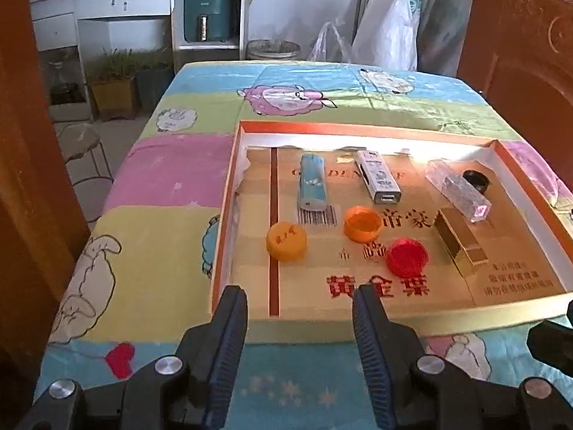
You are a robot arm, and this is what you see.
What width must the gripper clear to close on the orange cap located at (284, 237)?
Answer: 0.029 m.
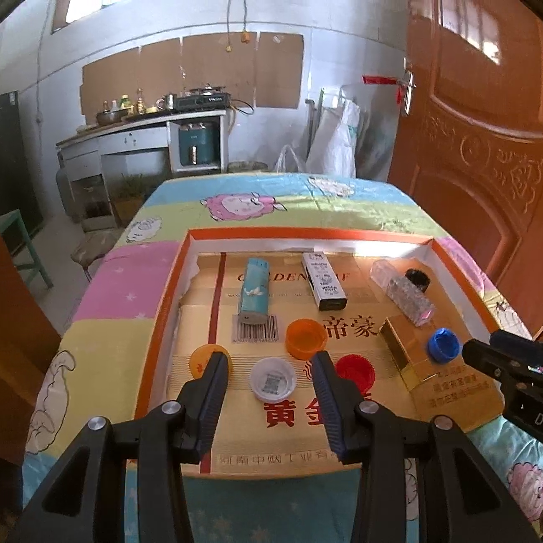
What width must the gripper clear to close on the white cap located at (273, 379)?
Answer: 0.031 m.
